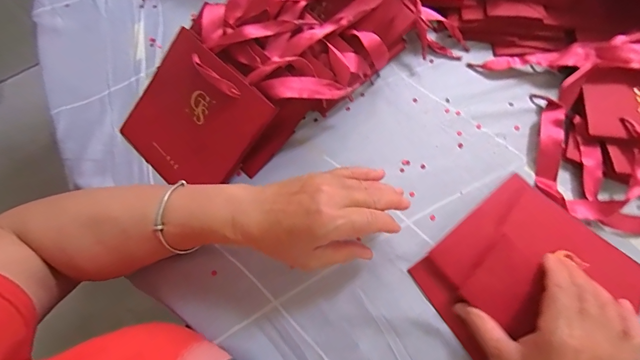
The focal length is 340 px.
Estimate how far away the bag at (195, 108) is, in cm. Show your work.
Opposite edges: (232, 67), (157, 172)
True size ~ 13.2 cm
Size in pixels = sqrt((232 - 157)**2 + (172 - 67)**2) = 129 px
Distance = focal length * true size / size in pixels = 340 * 13.2 / 129 = 34.8 cm
